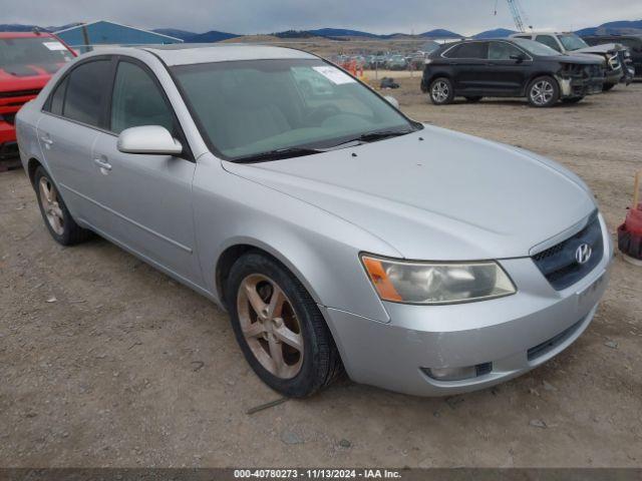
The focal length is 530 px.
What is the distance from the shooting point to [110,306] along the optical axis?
3635 millimetres

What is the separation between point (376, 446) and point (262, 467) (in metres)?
0.50

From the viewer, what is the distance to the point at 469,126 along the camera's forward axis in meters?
10.0

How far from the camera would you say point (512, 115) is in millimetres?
11289

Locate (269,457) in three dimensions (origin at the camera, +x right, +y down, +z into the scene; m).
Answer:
(-0.22, 0.93, 2.27)

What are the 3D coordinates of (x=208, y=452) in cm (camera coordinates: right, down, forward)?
(-49, 93, 231)

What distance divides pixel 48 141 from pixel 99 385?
226 centimetres

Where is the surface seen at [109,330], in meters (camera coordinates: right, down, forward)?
(-1.33, 0.56, 3.33)

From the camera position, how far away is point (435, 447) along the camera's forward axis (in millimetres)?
2285

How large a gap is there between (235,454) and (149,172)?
1.61 meters

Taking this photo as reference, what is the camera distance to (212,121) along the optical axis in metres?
2.86

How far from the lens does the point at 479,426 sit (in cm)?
239

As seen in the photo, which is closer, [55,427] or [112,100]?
[55,427]

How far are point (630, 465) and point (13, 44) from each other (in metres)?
9.66

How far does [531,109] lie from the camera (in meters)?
12.0

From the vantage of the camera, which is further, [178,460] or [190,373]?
[190,373]

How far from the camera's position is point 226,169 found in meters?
2.62

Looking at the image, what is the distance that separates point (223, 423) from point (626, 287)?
2756 millimetres

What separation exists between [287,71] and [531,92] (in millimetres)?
10517

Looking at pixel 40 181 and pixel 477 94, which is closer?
pixel 40 181

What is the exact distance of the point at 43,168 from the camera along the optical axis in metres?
4.50

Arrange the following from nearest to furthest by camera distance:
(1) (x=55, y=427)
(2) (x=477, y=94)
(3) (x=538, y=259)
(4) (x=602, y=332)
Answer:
(3) (x=538, y=259) < (1) (x=55, y=427) < (4) (x=602, y=332) < (2) (x=477, y=94)

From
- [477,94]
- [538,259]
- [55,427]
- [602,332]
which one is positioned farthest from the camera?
[477,94]
